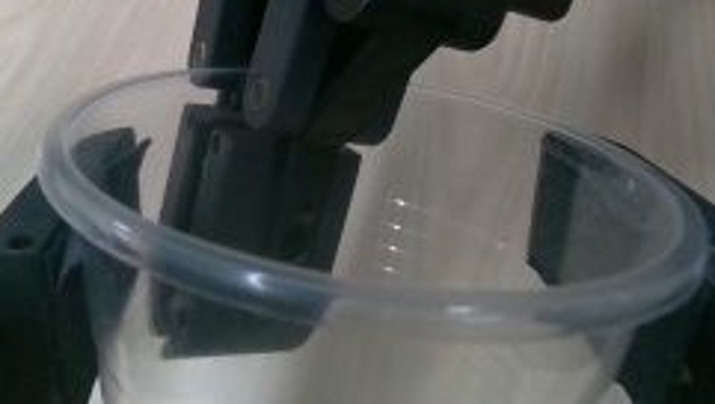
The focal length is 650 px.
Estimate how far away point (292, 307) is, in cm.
5.6
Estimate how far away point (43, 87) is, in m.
0.222
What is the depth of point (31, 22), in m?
0.243
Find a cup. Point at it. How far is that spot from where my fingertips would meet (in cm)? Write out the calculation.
Where the fingertips would meet: pixel (328, 173), depth ≈ 11.4 cm
Cup: pixel (428, 375), depth ≈ 5.8 cm
Ahead = object depth - fingertip depth = 5.8 - 11.4 = -5.6 cm
Right of the fingertips ≈ 0.5 cm
Down from the fingertips ≈ 1.5 cm
Distance = √(ahead² + right² + down²) = √((-5.6)² + 0.5² + 1.5²) = 5.8 cm
